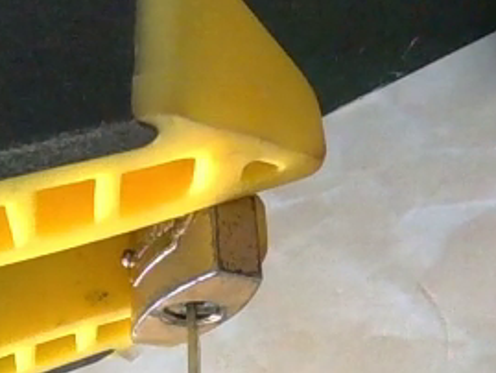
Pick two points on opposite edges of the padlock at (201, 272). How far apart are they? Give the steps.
Real span: about 2.1 cm
Edges: (134, 299), (265, 247)
Span in pixels = sqrt((265 - 134)^2 + (299 - 247)^2) = 141 px
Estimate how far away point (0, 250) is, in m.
0.09
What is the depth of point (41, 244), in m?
0.09
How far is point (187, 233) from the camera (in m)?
0.10
